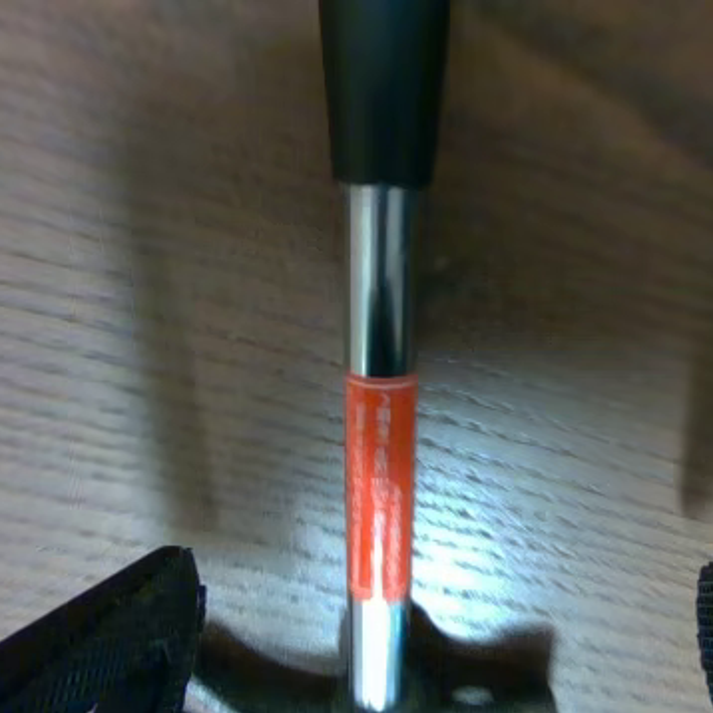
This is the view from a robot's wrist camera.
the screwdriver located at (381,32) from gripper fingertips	74 millimeters
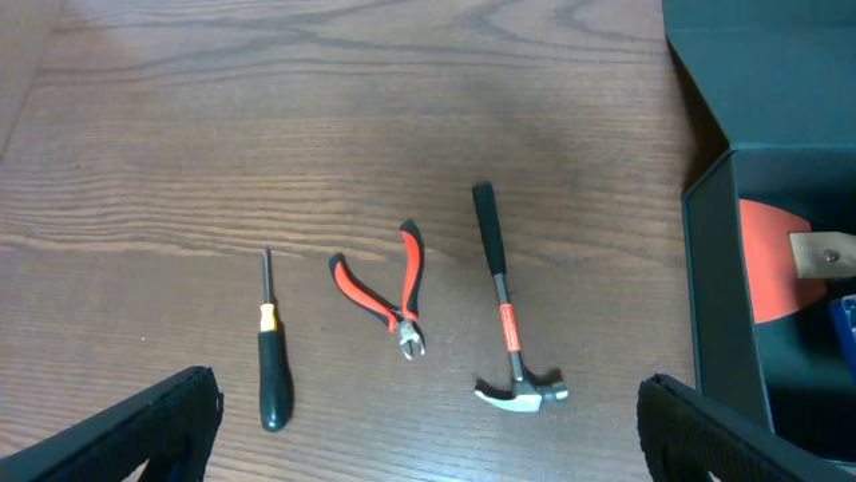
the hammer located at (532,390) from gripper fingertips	240 millimeters
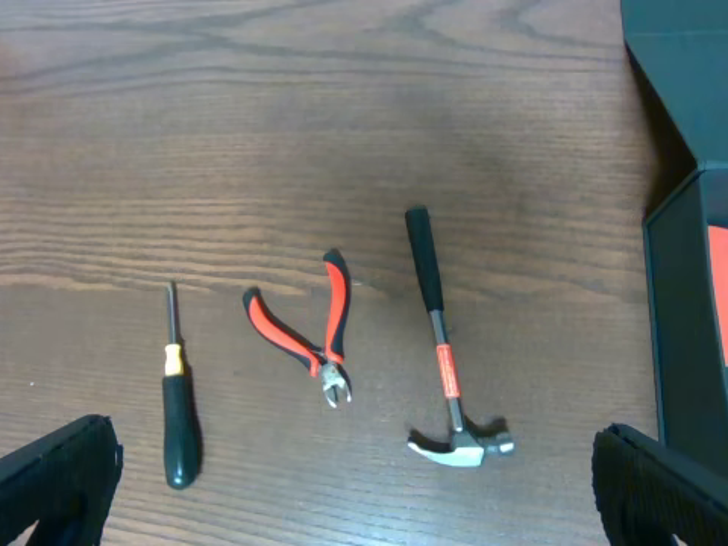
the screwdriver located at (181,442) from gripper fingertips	285 millimeters
